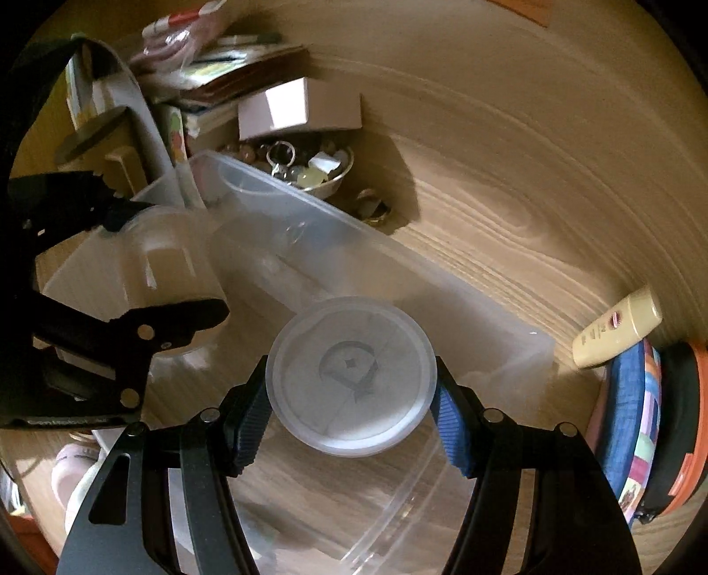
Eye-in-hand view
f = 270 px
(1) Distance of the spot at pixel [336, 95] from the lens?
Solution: 16.0 cm
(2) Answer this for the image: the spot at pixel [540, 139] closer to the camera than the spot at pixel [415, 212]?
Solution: Yes
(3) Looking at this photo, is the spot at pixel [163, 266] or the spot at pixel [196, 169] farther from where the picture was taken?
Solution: The spot at pixel [196, 169]
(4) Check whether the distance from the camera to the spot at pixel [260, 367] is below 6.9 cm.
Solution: No
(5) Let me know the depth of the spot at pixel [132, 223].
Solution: 10.9 cm
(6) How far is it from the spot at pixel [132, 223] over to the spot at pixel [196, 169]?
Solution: 7.8 cm
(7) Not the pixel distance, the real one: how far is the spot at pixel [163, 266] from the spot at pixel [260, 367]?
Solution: 6.7 cm
